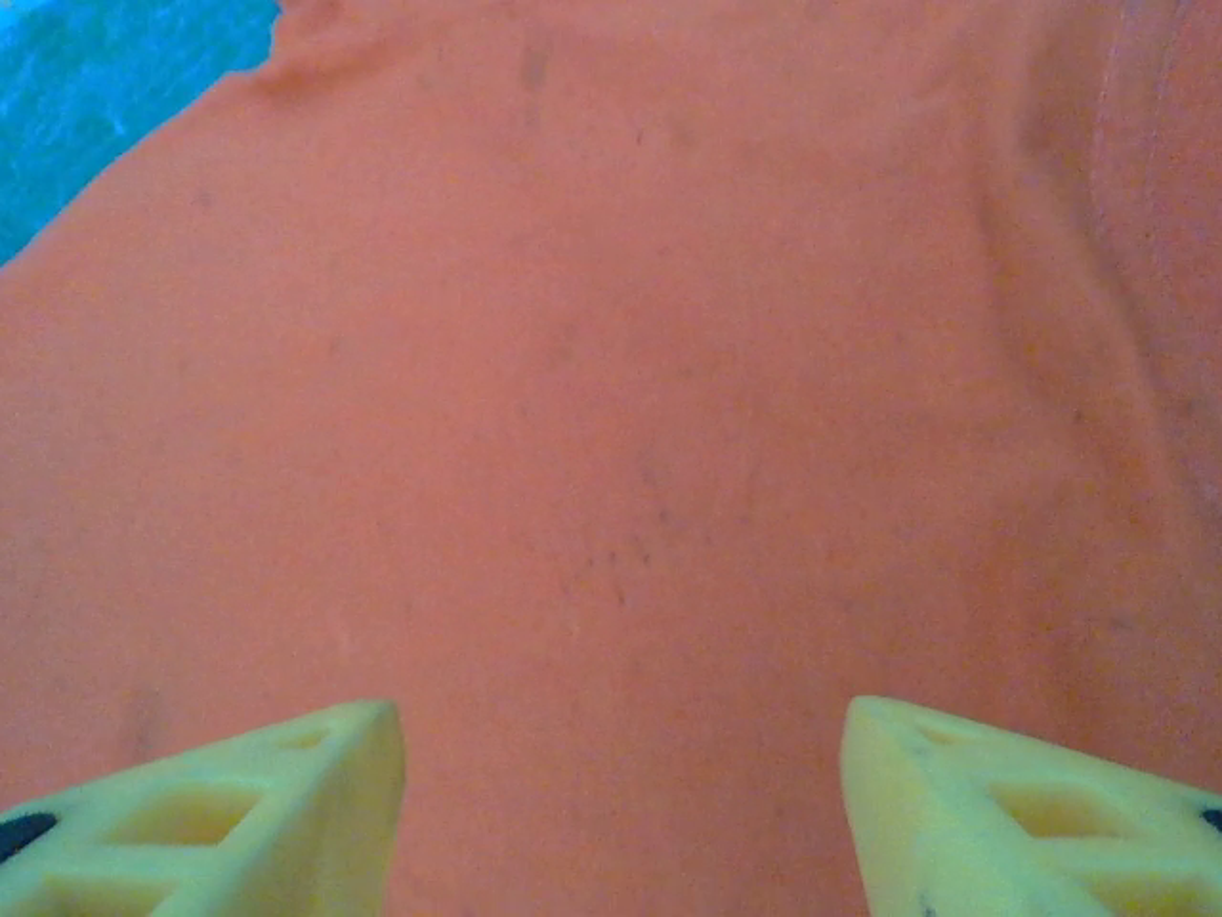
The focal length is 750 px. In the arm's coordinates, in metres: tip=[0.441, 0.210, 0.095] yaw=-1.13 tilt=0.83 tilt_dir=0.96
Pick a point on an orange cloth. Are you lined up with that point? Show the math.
Orange cloth: at (621, 383)
Where the gripper would land if lowered straight down: (786, 694)
Error right in the picture ~ -0.037 m
Error up in the picture ~ 0.073 m
Picture right, in the arm's axes = (cos(yaw), sin(yaw)) = (cos(-1.13), sin(-1.13)) = (0.427, -0.904)
Picture up, in the arm's axes = (-sin(yaw), cos(yaw)) = (0.904, 0.427)
Move = error right * picture right + error up * picture up = -0.037 * (0.427, -0.904) + 0.073 * (0.904, 0.427) = (0.050, 0.065) m
New position = tip + move = (0.441, 0.210) + (0.050, 0.065) = (0.491, 0.275) m
Distance to move = sqrt(0.050**2 + 0.065**2) = 0.082 m
Lined up (within 0.02 m)? 0.082 >= 0.02, so no
